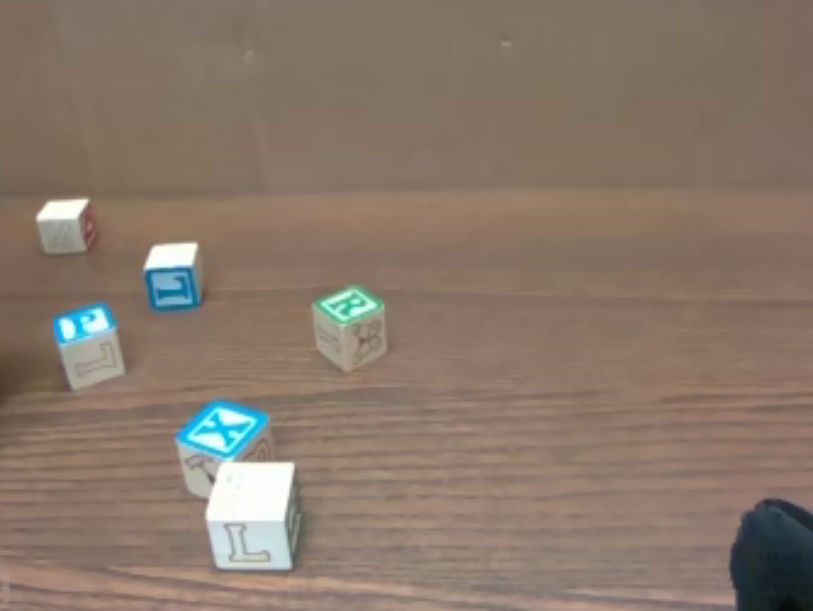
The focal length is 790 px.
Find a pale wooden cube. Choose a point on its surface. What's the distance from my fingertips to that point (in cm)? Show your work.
Where the fingertips would meet: at (356, 537), depth ≈ 9.5 cm
Pale wooden cube: at (346, 312), depth ≈ 41.4 cm
Forward = object depth − fingertip depth = 41.4 − 9.5 = 31.9 cm
Right of the fingertips ≈ -0.6 cm
Down from the fingertips ≈ -0.1 cm
Total distance = √(forward² + right² + down²) = √(31.9² + (-0.6)² + (-0.1)²) = 31.9 cm
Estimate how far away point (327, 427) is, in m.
0.381
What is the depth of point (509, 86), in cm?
58.5
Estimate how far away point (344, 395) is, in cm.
40.1
